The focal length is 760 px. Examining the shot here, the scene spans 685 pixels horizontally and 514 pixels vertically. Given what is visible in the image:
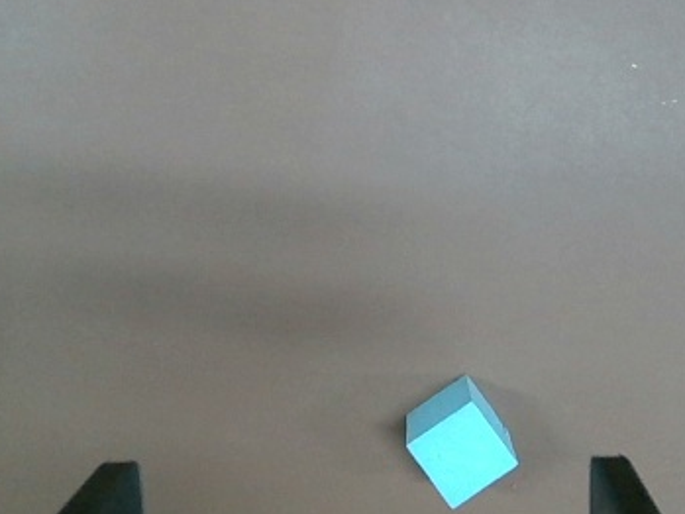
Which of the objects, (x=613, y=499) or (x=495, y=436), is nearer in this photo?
(x=613, y=499)

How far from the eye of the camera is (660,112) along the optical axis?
1.800 feet

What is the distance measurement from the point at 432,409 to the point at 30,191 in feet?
1.159

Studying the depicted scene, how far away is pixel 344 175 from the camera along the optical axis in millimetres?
584

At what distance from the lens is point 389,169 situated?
579 mm

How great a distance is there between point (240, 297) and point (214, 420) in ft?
0.335

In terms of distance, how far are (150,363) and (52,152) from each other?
0.597 ft

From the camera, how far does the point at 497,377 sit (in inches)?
23.47

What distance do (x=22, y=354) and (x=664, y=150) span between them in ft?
1.730

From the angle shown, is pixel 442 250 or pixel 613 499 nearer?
pixel 613 499

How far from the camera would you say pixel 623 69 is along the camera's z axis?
54.7cm

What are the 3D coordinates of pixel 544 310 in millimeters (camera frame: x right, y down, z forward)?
(157, 42, 583)

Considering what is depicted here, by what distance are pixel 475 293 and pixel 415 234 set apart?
6.6 centimetres

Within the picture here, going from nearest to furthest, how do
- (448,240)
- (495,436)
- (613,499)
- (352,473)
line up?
(613,499) → (495,436) → (448,240) → (352,473)

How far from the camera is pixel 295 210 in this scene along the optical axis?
1.944ft

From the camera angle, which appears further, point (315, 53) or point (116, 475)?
point (315, 53)

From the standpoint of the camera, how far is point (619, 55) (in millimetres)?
545

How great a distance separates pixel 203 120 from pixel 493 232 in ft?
0.783

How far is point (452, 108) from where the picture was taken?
1.857 feet

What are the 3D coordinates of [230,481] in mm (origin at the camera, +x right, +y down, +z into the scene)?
(-87, 178, 634)

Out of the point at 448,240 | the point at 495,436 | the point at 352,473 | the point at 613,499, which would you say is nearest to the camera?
the point at 613,499

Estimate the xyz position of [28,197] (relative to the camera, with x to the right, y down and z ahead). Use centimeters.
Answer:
(-24.3, -4.8, 61.4)

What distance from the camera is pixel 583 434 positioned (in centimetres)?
59.6
